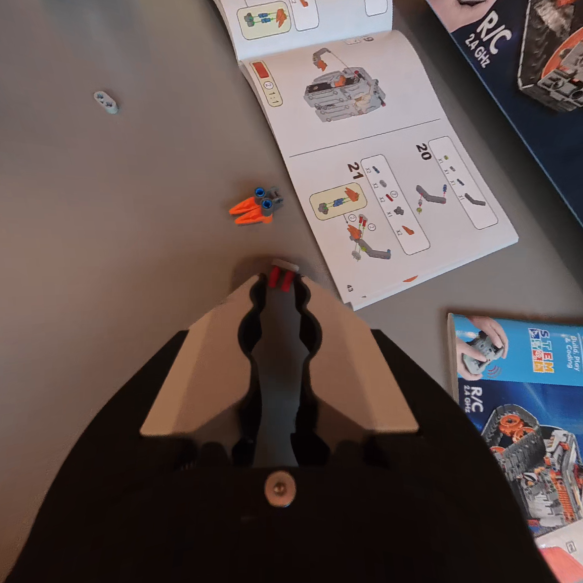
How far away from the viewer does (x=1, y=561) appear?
0.107 metres

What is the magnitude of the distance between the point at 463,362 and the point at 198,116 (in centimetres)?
22.0

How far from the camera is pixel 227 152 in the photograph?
17.4 centimetres

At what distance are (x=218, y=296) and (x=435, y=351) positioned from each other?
128mm

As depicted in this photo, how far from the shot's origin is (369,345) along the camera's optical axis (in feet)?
0.290

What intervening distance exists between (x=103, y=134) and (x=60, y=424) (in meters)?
0.165

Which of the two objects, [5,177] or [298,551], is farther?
[5,177]

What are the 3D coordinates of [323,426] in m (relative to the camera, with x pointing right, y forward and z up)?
(0.008, 0.071, -0.036)

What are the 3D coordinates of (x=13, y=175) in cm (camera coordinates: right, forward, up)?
(-15.9, 15.3, 6.6)

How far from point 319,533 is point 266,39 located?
0.256 m

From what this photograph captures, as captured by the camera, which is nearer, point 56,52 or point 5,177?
point 5,177

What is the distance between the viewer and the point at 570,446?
5.82 inches

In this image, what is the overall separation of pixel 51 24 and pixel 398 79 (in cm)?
23.6

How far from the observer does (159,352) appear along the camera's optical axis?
85 mm

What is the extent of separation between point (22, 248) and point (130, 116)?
10.1 cm

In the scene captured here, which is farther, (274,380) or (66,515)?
(274,380)

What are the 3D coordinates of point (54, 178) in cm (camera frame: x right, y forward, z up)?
(-13.7, 15.6, 6.4)

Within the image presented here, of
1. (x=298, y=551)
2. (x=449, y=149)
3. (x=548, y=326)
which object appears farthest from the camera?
(x=449, y=149)

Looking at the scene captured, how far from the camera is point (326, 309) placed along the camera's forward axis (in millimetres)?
106

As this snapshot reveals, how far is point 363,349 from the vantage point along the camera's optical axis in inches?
3.42

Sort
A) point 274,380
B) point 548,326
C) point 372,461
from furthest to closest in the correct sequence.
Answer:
1. point 548,326
2. point 274,380
3. point 372,461

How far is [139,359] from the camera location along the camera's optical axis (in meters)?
0.136

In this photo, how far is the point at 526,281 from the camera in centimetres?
17.5
